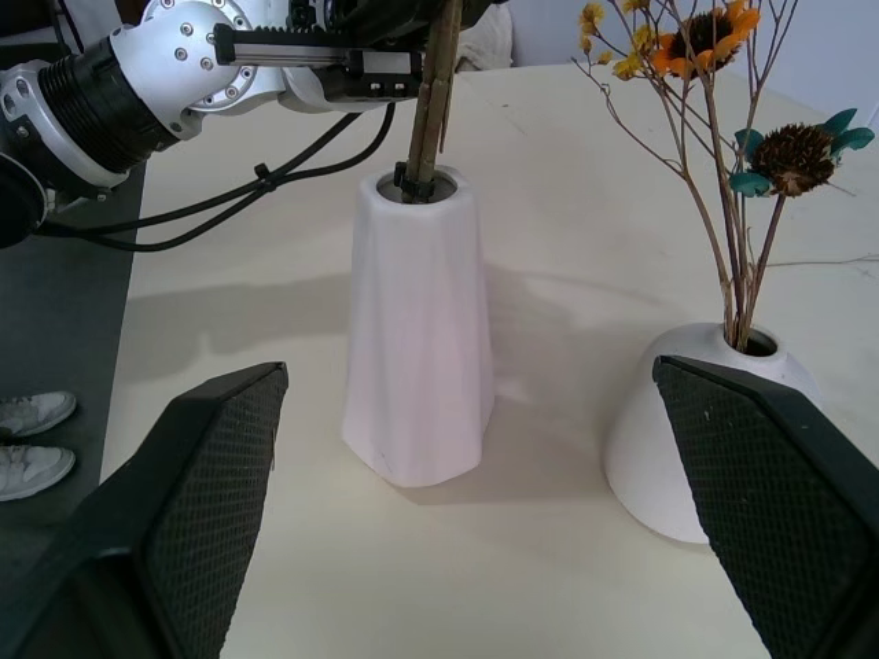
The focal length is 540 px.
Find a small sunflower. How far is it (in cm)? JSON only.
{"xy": [791, 161], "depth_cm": 17.9}
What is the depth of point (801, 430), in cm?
6.8
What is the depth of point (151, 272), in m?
0.41
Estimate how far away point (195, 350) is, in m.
0.36
